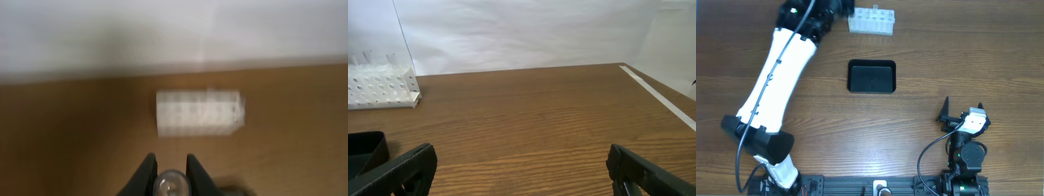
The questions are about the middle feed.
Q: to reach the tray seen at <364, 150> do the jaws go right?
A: no
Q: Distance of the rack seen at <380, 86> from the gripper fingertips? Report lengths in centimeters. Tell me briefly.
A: 44.3 cm from the fingertips.
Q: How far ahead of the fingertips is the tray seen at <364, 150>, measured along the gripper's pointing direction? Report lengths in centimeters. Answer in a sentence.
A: The tray seen at <364, 150> is 12.1 cm ahead.
